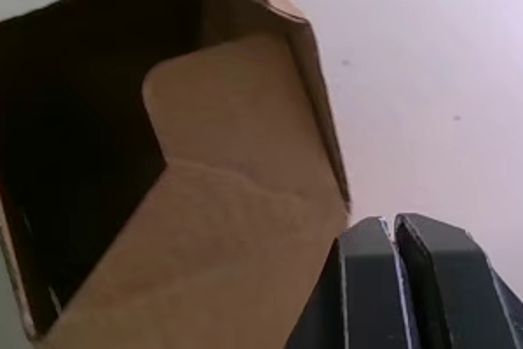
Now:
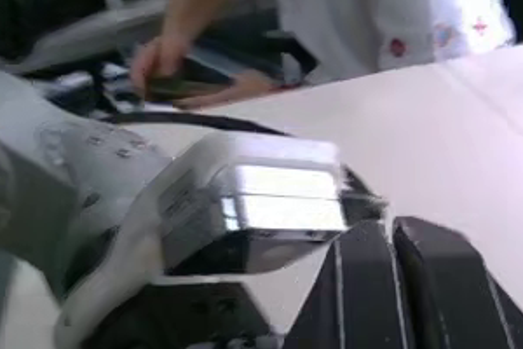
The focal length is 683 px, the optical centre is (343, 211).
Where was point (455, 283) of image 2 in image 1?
on the gripper
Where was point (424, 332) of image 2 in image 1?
on the gripper
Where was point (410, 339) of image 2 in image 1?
on the gripper
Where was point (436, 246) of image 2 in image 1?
on the gripper
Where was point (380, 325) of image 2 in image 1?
on the gripper
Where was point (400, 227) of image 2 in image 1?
on the gripper
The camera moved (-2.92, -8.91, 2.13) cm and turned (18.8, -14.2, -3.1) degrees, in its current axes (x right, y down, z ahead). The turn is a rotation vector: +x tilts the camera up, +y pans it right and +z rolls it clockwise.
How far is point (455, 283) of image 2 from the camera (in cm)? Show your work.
Match in image 1: it moves with the camera, so can't triangulate
Estimated depth ≈ 7.4 cm
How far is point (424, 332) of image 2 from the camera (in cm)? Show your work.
Match in image 1: it moves with the camera, so can't triangulate
Estimated depth ≈ 6.9 cm
